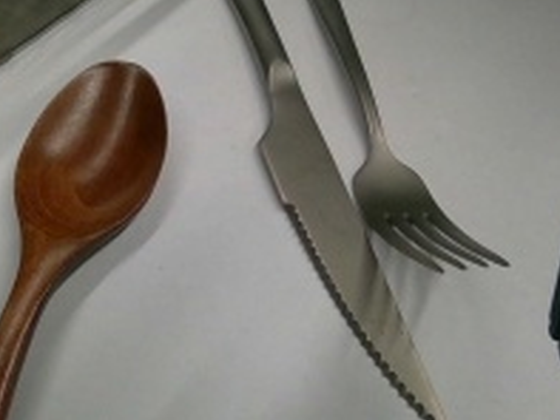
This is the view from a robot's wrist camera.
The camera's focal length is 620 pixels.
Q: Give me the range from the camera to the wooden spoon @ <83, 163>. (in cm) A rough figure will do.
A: Its depth is about 17cm.
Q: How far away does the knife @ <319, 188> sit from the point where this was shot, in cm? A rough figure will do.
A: Estimated at 19cm.
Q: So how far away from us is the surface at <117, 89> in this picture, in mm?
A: I'd say 182mm.
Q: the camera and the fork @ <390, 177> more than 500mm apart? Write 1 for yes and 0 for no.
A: 0
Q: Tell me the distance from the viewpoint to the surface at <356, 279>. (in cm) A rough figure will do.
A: About 17cm from the camera.
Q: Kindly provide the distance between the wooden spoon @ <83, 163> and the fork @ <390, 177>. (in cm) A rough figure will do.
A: Looks like 9cm.
